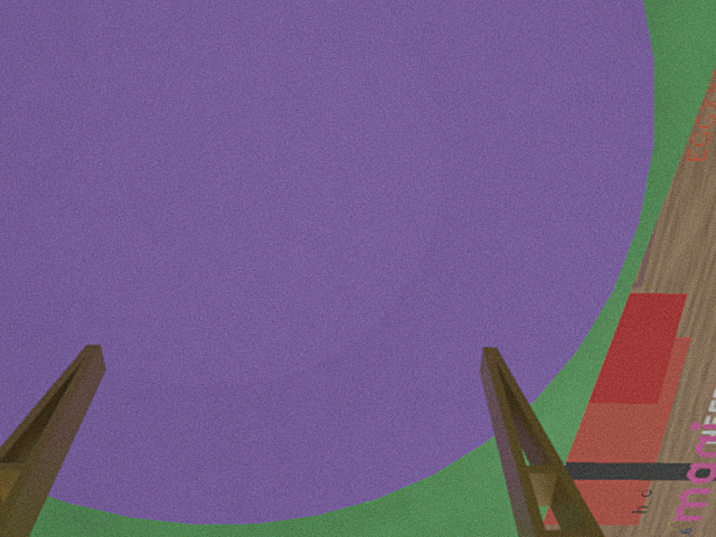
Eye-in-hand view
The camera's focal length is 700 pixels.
Taking depth into account, what's the distance between the plate @ <305, 232> and point <397, 40>?

Around 6.2 cm, point to point.

Distance of point <558, 231> from the lens?

Looks like 20.3 cm.

Tell me how far into the scene point <96, 186> sits, measured from the camera.

It's about 20.5 cm away.

In three-dimensional space, how far apart are point <561, 148> and point <507, 188>?

Estimated: 1.8 cm.

The plate @ <305, 232> — depth?

Around 21.2 cm.

